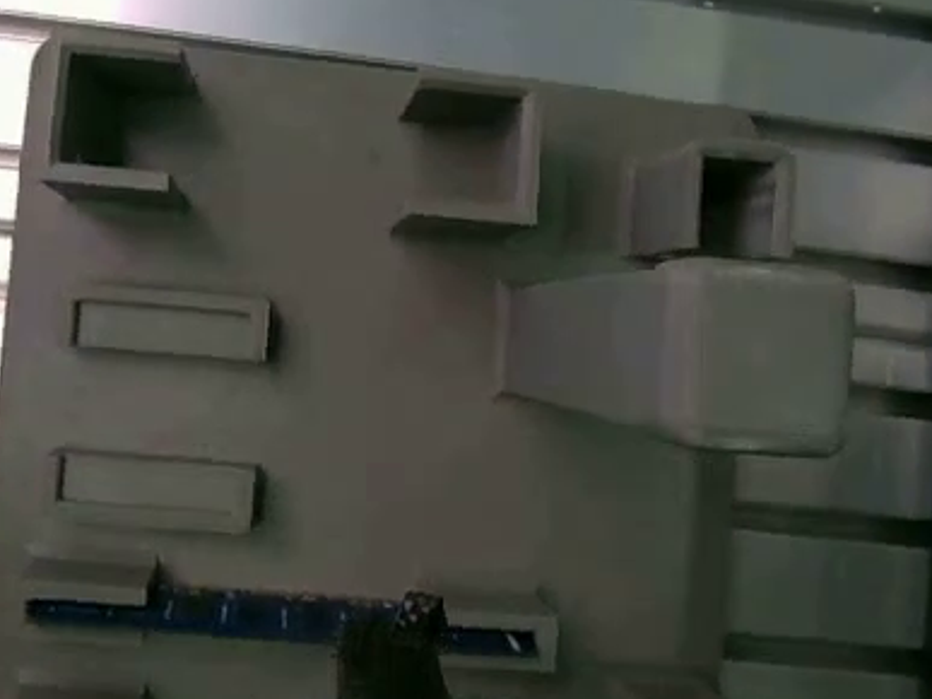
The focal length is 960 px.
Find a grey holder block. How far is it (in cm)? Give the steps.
Location: (726, 198)
Endpoints: (627, 196), (793, 199)
Size in the image = √((793 − 627)² + (199 − 196)²) = 166 px
Real size ≈ 4.5 cm
Depth = focal length × real size / size in the image = 960 × 4.5 / 166 = 26.0 cm
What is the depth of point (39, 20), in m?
0.28
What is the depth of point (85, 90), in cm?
25.6
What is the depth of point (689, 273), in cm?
14.5
